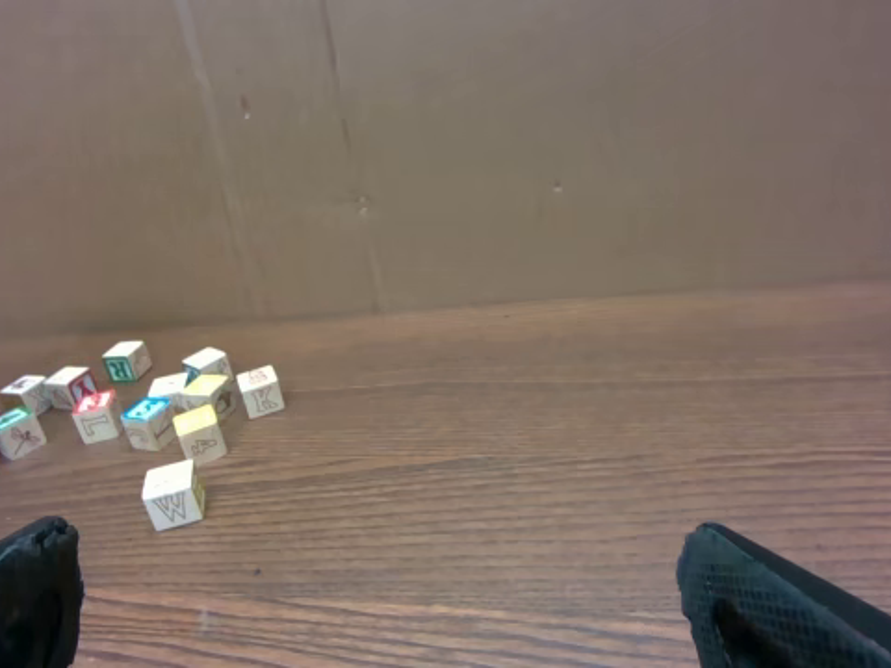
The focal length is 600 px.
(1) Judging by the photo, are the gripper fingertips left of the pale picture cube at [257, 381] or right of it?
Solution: right
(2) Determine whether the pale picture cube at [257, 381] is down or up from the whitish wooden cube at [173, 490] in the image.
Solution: up
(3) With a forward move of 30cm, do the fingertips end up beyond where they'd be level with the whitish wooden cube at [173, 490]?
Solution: Yes
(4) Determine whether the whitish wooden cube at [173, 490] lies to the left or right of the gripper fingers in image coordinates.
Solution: left
